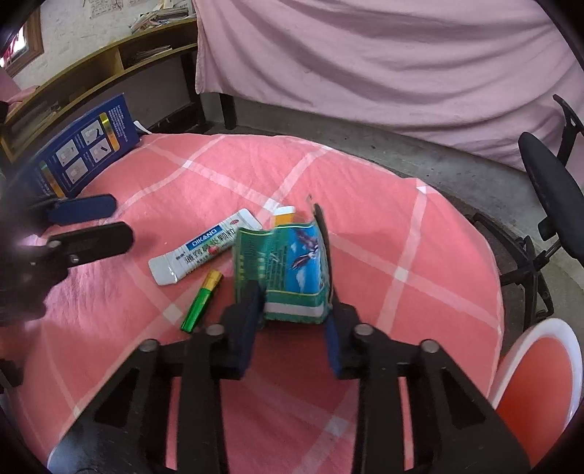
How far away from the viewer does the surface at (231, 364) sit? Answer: 6.4 centimetres
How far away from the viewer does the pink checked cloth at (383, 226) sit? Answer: 15.0 centimetres
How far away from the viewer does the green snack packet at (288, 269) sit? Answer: 10.5 centimetres
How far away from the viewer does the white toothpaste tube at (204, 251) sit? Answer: 13.6 centimetres
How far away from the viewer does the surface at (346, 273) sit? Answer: 12.8 centimetres
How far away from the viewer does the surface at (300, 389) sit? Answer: 8.5 centimetres
